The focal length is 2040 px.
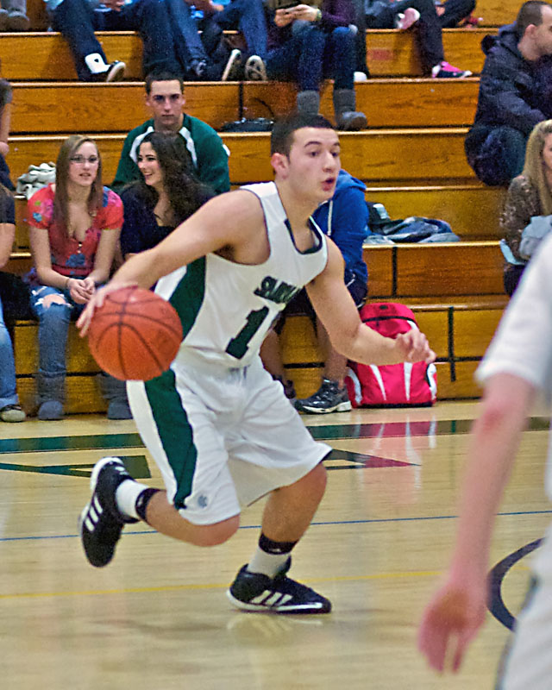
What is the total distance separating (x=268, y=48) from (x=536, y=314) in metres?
13.6

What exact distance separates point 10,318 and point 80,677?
7.72 m

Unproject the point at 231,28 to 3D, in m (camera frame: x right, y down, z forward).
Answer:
(-0.35, -2.52, 16.27)

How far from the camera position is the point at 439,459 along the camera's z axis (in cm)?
938

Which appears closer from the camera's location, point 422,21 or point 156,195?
point 156,195

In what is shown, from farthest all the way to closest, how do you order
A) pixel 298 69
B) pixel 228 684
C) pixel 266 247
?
pixel 298 69, pixel 266 247, pixel 228 684

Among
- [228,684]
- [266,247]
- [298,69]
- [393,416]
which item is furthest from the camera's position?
[298,69]

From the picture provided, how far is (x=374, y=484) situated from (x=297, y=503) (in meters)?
2.94

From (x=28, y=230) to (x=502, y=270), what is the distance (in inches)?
125

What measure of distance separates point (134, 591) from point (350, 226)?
6.23 metres

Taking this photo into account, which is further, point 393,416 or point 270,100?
point 270,100

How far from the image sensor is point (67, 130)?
1495cm

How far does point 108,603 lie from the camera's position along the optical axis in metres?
5.71

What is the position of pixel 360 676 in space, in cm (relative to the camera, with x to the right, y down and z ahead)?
(19, 75, 460)

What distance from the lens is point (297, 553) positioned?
6645 mm

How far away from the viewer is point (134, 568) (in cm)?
636

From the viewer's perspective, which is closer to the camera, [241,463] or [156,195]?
[241,463]

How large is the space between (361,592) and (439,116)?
34.3ft

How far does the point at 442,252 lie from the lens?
13.5 m

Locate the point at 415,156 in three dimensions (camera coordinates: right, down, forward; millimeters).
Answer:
(1025, -1387, 15044)

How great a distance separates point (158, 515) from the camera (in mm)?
5528

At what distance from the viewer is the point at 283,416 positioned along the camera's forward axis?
5618 millimetres

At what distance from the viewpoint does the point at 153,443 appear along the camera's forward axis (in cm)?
549
